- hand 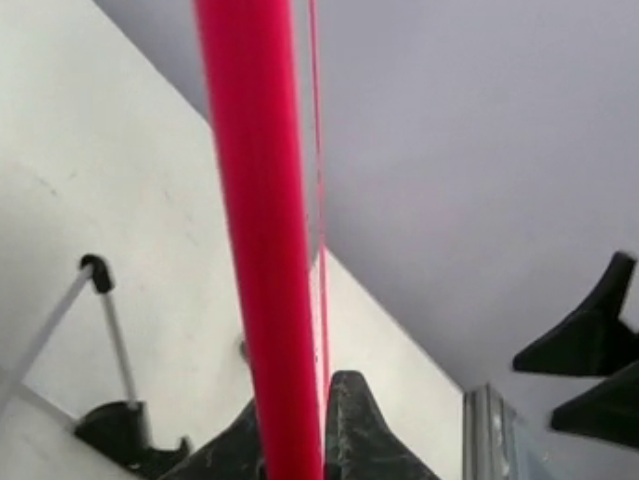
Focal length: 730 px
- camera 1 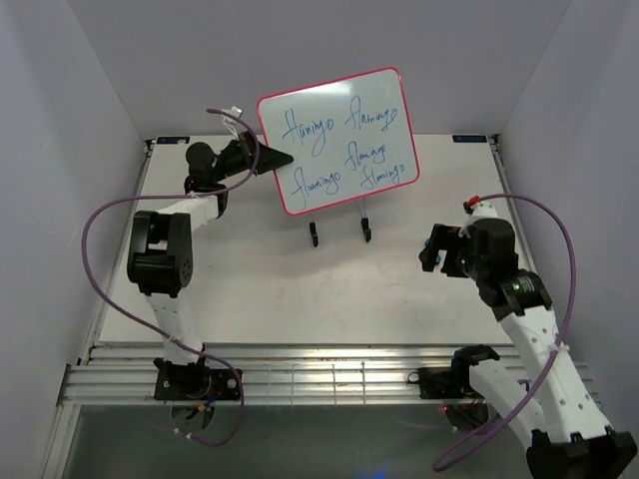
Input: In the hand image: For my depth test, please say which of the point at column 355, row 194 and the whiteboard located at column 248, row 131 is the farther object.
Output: the point at column 355, row 194
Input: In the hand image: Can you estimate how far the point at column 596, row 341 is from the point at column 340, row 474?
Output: about 499 mm
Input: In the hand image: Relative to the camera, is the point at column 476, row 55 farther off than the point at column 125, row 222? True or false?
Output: true
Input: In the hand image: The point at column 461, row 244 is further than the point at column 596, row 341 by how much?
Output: about 308 mm
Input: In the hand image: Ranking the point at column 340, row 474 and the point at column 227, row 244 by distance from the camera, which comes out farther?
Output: the point at column 227, row 244
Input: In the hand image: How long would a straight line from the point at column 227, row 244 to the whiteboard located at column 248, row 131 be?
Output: about 608 mm
